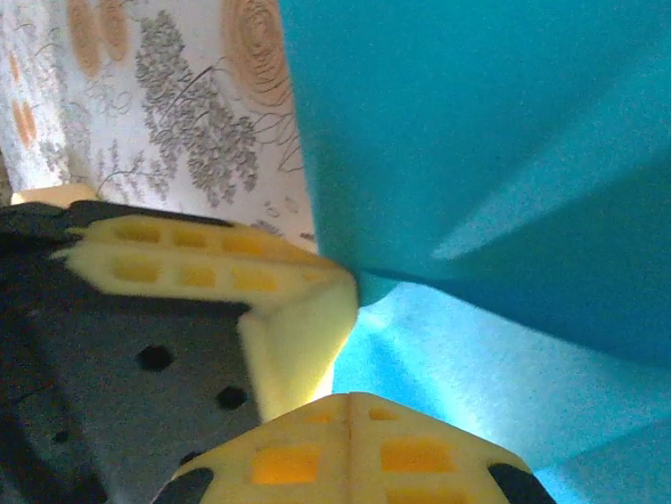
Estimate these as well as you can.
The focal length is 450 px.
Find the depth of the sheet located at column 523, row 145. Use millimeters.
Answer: 75 millimetres
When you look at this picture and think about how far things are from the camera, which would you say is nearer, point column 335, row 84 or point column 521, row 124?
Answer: point column 521, row 124
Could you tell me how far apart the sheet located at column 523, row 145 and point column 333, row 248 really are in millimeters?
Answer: 57 millimetres
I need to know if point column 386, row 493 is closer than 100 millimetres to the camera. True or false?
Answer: true
